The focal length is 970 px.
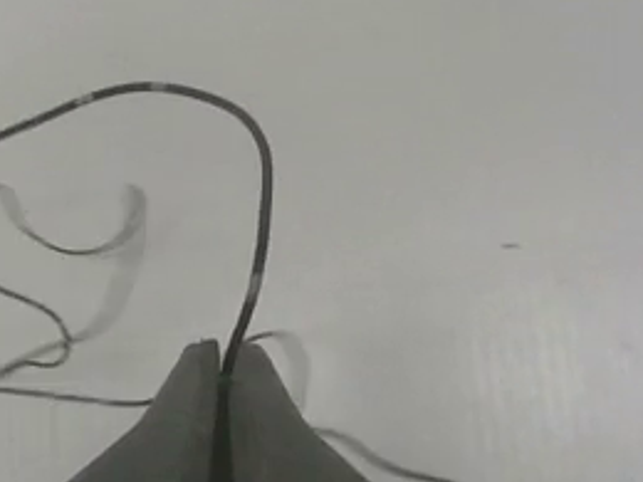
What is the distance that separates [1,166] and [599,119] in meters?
0.247

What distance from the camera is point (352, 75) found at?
1.336ft

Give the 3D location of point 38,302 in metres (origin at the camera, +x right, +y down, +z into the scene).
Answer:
(-0.114, 0.025, 0.383)

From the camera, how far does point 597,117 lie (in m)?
0.403

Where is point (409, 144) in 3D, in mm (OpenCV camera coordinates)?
(35, -39, 400)

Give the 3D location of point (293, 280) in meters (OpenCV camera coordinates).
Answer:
(-0.011, 0.016, 0.388)

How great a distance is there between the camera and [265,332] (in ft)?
1.259

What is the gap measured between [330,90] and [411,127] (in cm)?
3.7

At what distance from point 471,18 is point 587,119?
0.064 metres

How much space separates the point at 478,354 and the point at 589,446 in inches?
2.10

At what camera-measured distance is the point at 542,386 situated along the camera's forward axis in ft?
1.248

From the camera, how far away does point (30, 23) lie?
41.8cm

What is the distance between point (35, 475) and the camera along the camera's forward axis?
0.375 metres

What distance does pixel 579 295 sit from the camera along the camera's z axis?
1.270 ft

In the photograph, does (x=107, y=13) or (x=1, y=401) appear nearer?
(x=1, y=401)

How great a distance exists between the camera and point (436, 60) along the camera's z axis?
40.9 cm

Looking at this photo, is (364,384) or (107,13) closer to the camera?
(364,384)

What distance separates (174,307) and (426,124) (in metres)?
0.127

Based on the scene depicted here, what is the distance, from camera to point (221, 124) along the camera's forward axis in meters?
0.401

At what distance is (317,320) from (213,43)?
0.127 metres
